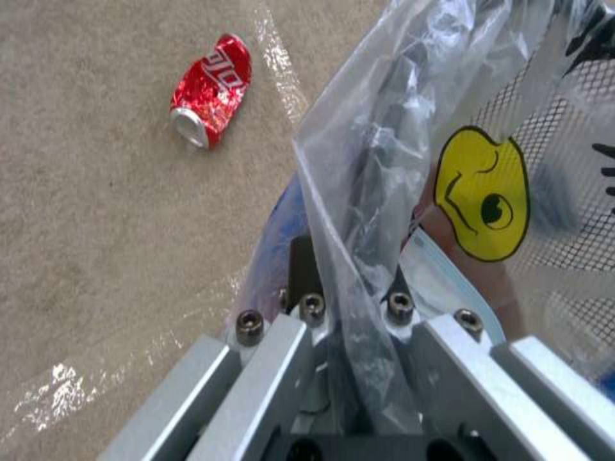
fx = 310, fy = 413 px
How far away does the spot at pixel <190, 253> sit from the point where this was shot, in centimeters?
approx. 39.7cm

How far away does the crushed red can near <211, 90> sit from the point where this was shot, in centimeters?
approx. 44.1cm

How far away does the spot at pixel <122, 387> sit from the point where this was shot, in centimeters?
approx. 33.8cm

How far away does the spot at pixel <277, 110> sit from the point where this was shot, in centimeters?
approx. 49.5cm

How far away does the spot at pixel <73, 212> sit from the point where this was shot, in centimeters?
approx. 36.8cm

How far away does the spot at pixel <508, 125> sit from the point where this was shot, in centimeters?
approx. 16.7cm

